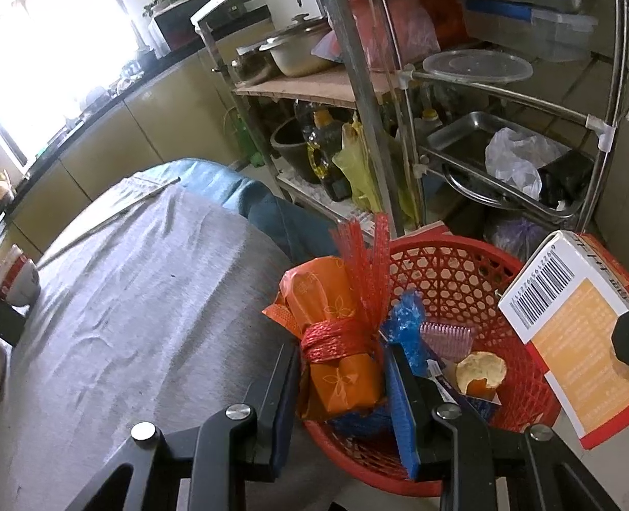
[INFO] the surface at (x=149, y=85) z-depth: 1.228 m
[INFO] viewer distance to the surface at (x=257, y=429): 0.075 m
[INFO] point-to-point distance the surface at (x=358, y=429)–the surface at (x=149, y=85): 1.634 m
